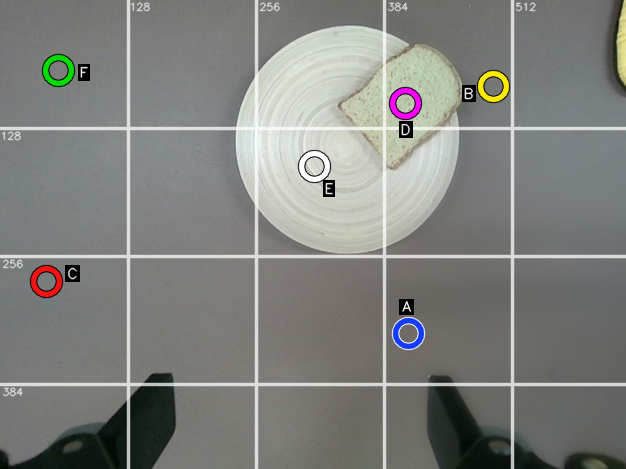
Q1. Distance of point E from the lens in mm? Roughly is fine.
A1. 619

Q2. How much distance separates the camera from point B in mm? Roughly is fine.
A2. 604

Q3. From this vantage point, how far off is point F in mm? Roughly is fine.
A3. 628

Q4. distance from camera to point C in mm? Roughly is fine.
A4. 668

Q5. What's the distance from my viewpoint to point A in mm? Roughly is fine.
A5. 652

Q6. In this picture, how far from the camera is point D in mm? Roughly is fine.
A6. 565

